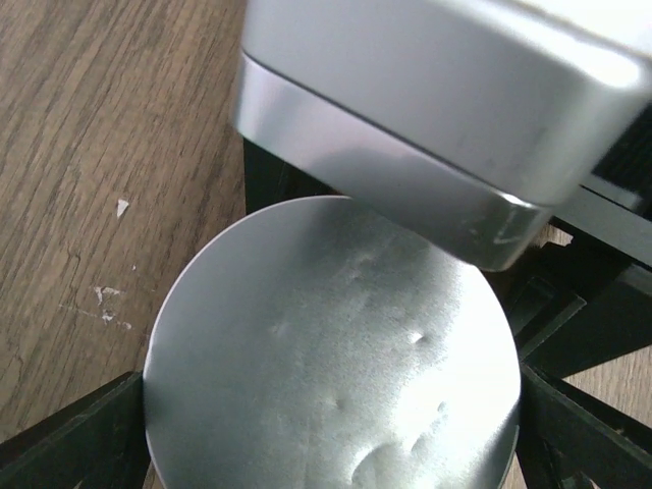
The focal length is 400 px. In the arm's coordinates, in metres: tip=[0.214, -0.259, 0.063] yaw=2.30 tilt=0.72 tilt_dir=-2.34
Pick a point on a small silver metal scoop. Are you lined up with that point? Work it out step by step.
Small silver metal scoop: at (329, 351)
Where the gripper would land, going straight down: (332, 393)
Error right in the image ≈ 0.000 m
Error up in the image ≈ 0.009 m
Image right, in the arm's axes = (cos(yaw), sin(yaw)) = (cos(2.30), sin(2.30)) = (-0.666, 0.746)
Image up, in the arm's axes = (-sin(yaw), cos(yaw)) = (-0.746, -0.666)
Move = error right × image right + error up × image up = 0.000 × (-0.666, 0.746) + 0.009 × (-0.746, -0.666) = (-0.007, -0.006) m
New position = tip + move = (0.214, -0.259) + (-0.007, -0.006) = (0.207, -0.265) m
Distance to move = √((-0.007)² + (-0.006)²) = 0.009 m
Lined up (within 0.02 m)? 0.009 < 0.02, so yes
